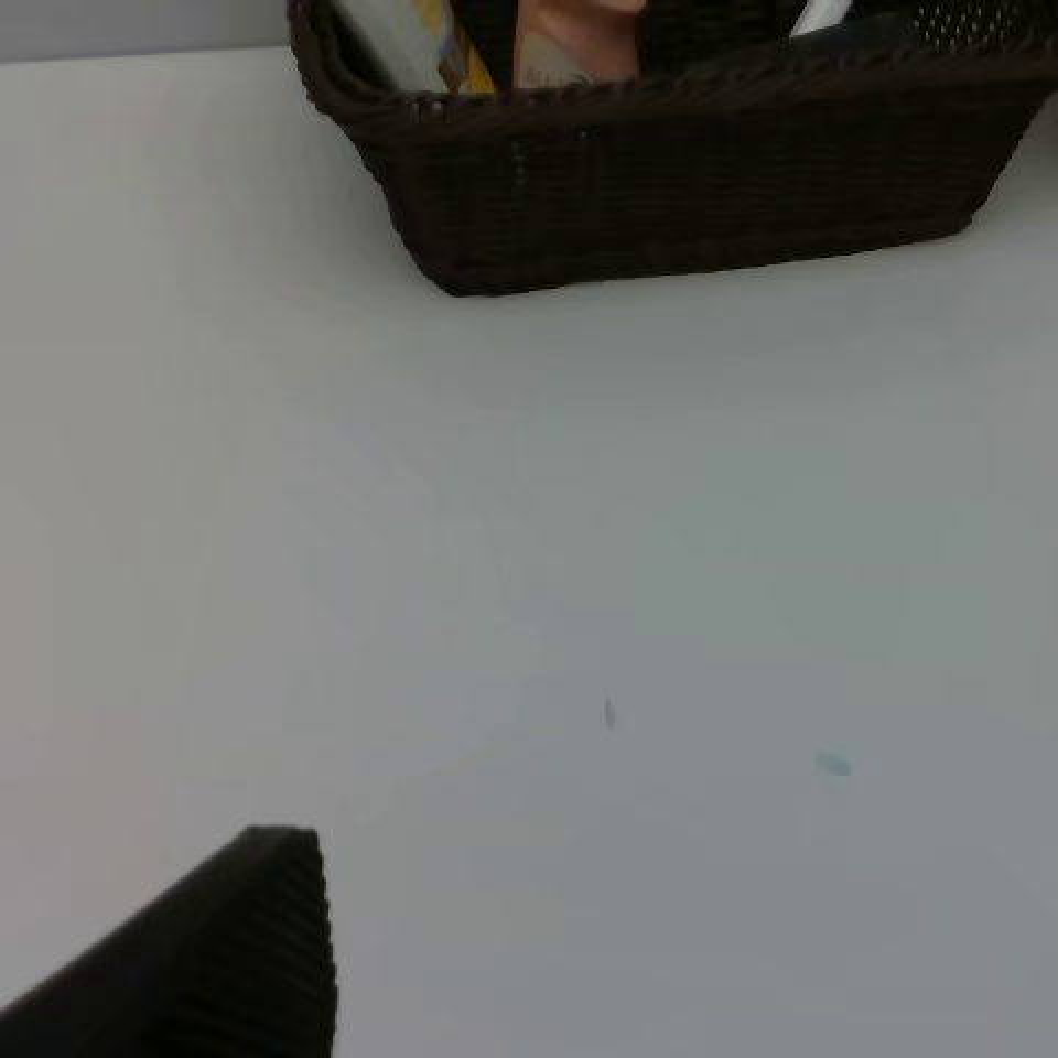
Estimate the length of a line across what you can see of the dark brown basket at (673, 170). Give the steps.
Physical size ≈ 19.9 cm
Opposite edges: (355, 147), (1015, 147)
Size in the image = 1015 - 355 = 660 px
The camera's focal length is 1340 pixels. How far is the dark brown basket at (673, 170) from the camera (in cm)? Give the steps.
Depth = focal length × physical size / size in the image = 1340 × 19.9 / 660 = 40.4 cm
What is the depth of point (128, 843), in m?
0.30
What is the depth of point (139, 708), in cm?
32.7
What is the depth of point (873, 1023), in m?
0.29
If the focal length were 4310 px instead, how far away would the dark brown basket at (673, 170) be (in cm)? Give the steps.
Depth = focal length × physical size / size in the image = 4310 × 19.9 / 660 = 130.0 cm
